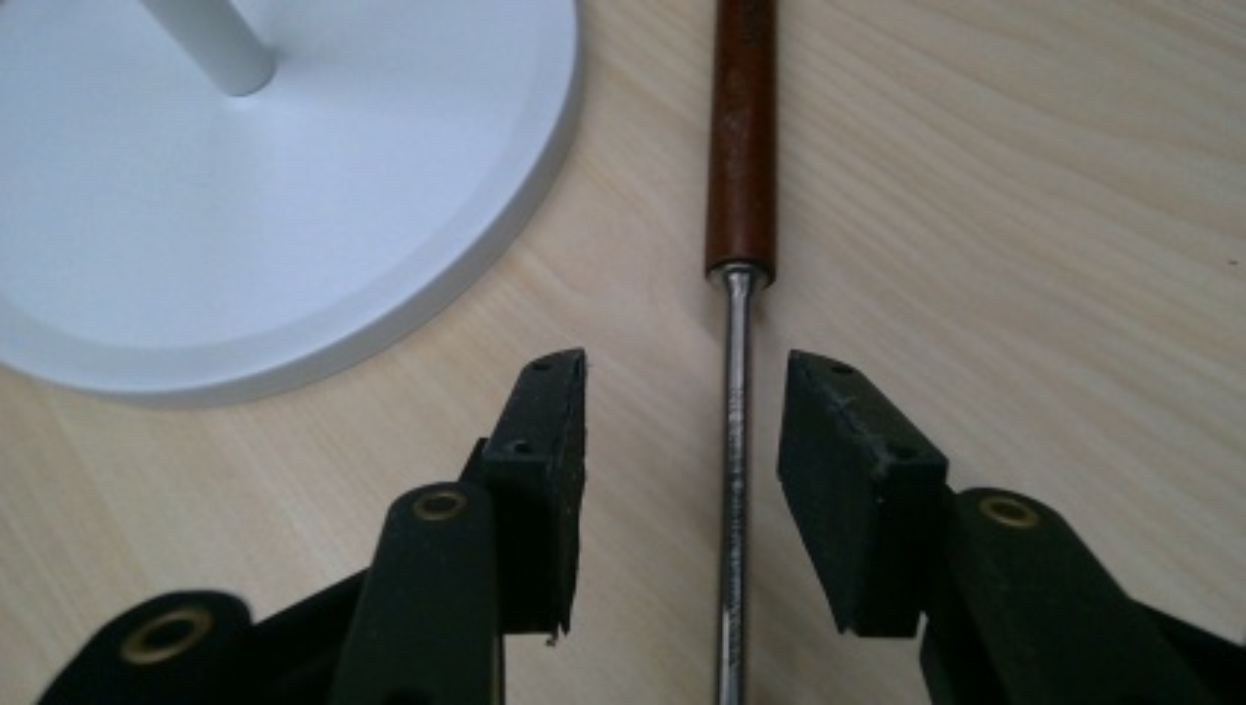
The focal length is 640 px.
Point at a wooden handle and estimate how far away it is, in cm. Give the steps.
Pixel: (742, 242)
Endpoints: (712, 140), (774, 140)
Apparent span = 774 - 712 = 62 px
True span ≈ 1.6 cm
Depth = focal length × true span / apparent span = 640 × 1.6 / 62 = 16.5 cm
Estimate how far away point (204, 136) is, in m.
0.19
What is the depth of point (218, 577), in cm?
15.3
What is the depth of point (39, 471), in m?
0.17
